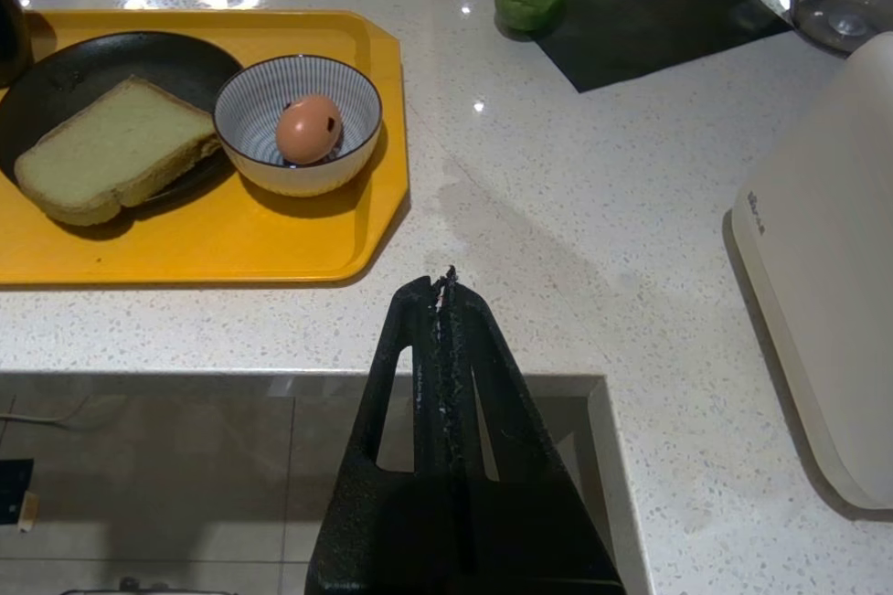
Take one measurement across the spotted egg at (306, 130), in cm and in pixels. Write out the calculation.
True span ≈ 4.8 cm
Edges: (276, 136), (342, 123)
Span in pixels = √((342 − 276)² + (136 − 123)²) = 67 px
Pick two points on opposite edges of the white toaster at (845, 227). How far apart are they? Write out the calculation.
True span ≈ 23.6 cm
Edges: (845, 63), (845, 500)
Span in pixels = 500 − 63 = 437 px
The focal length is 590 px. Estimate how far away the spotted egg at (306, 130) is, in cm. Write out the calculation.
Depth = focal length × true span ÷ span in pixels = 590 × 4.8 ÷ 67 = 42.3 cm
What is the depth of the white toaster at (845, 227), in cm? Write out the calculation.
Depth = focal length × true span ÷ span in pixels = 590 × 23.6 ÷ 437 = 31.9 cm
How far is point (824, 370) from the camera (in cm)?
32.6
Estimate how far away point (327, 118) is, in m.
0.415
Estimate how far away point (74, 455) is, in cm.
122.8
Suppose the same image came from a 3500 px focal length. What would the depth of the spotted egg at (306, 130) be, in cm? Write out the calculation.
Depth = focal length × true span ÷ span in pixels = 3500 × 4.8 ÷ 67 = 250.7 cm
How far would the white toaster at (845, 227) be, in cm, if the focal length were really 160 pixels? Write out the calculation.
Depth = focal length × true span ÷ span in pixels = 160 × 23.6 ÷ 437 = 8.6 cm
